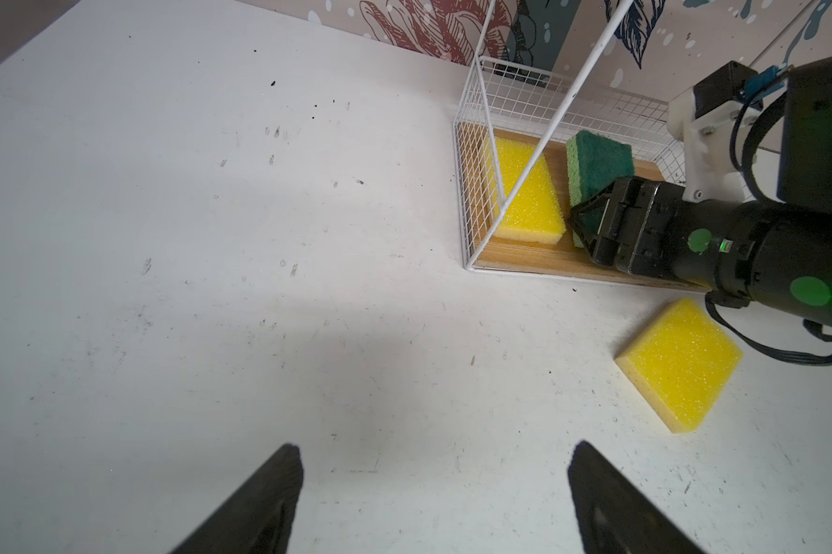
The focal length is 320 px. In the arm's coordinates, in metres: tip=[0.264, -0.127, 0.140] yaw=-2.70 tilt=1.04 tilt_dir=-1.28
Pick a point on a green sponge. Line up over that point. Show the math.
Green sponge: pixel (600, 159)
Going straight down, the gripper lands at: (379, 474)
Gap right in the picture ≈ 0.193 m
Gap up in the picture ≈ 0.255 m
Picture right, in the arm's axes = (cos(yaw), sin(yaw)) = (cos(-2.70), sin(-2.70)) = (-0.904, -0.427)
Picture up, in the arm's axes = (-sin(yaw), cos(yaw)) = (0.427, -0.904)
Move = gap right · picture right + gap up · picture up = 0.193 · (-0.904, -0.427) + 0.255 · (0.427, -0.904) = (-0.066, -0.313) m
Target = tip + move = (0.264, -0.127) + (-0.066, -0.313) = (0.198, -0.440) m
Length of the move = √((-0.066)² + (-0.313)²) = 0.320 m
Lined up to begin with (within 0.02 m)? 0.320 ≥ 0.02, so no
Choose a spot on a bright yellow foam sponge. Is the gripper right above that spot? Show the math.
Bright yellow foam sponge: pixel (534, 222)
Going straight down, the gripper lands at: (379, 474)
Gap right in the picture ≈ 0.126 m
Gap up in the picture ≈ 0.191 m
Picture right, in the arm's axes = (cos(yaw), sin(yaw)) = (cos(-2.70), sin(-2.70)) = (-0.904, -0.427)
Picture up, in the arm's axes = (-sin(yaw), cos(yaw)) = (0.427, -0.904)
Move = gap right · picture right + gap up · picture up = 0.126 · (-0.904, -0.427) + 0.191 · (0.427, -0.904) = (-0.032, -0.226) m
Target = tip + move = (0.264, -0.127) + (-0.032, -0.226) = (0.232, -0.353) m
Length of the move = √((-0.032)² + (-0.226)²) = 0.228 m
Lined up (within 0.02 m)? 0.228 ≥ 0.02, so no
